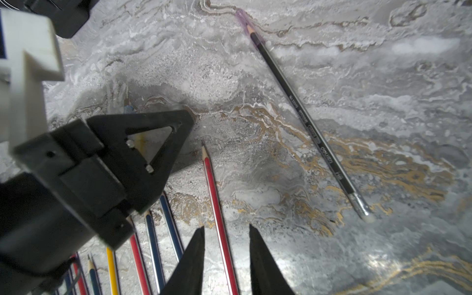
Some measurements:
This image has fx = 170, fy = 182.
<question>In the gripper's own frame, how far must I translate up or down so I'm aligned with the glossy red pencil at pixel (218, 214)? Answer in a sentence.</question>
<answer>It's 0.035 m down in the gripper's frame.</answer>
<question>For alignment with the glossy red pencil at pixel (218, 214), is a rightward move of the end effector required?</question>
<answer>no</answer>
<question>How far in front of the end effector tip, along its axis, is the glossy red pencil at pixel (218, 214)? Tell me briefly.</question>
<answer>Around 0.048 m to go.</answer>
